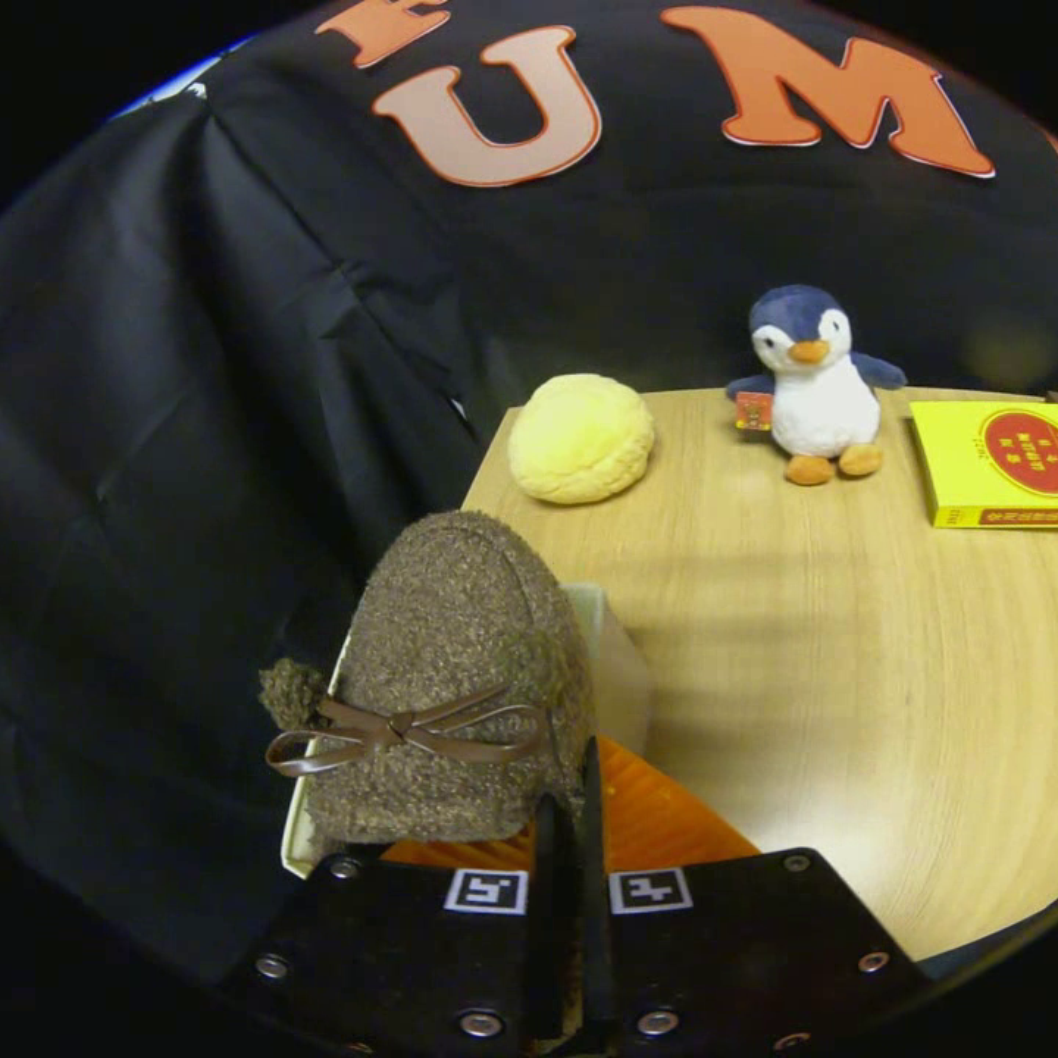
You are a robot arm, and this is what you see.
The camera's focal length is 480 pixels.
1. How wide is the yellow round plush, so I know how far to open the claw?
roughly 5.9in
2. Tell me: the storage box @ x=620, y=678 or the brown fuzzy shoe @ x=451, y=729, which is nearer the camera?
the brown fuzzy shoe
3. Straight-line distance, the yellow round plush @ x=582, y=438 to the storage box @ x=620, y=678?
roughly 11.4in
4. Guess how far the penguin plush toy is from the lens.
roughly 15.5in
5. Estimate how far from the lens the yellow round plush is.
roughly 19.0in
